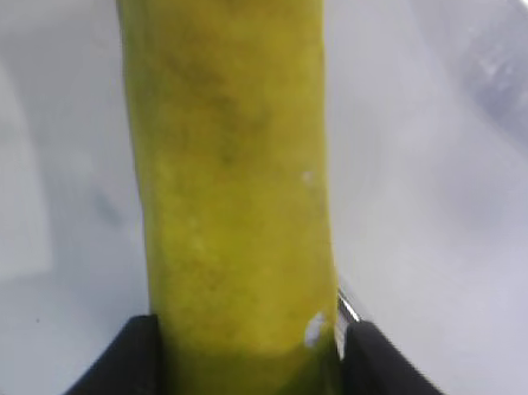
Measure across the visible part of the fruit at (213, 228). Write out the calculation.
Physical span ~ 3.4 cm
Opposite edges: (145, 233), (329, 222)
Span in the image = sqrt((329 - 145)**2 + (233 - 222)**2) = 184 px
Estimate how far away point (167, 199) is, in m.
0.099
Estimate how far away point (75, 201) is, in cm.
16.8
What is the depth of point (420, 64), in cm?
18.1
